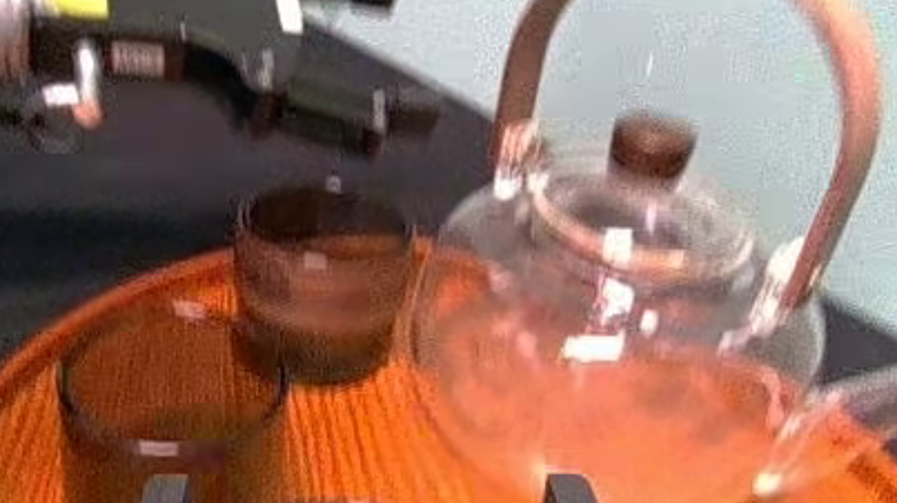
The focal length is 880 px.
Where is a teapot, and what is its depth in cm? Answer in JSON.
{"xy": [610, 330], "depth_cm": 27.5}
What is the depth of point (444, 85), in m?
0.697
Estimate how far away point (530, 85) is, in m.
0.328
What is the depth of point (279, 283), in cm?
32.3
